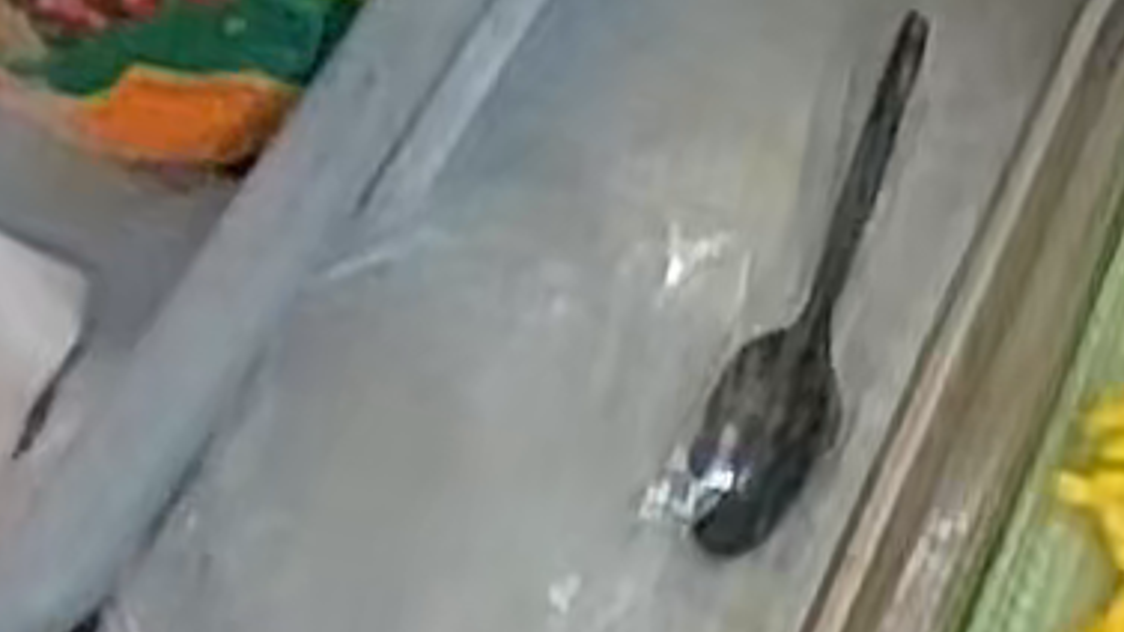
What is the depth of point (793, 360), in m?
0.559
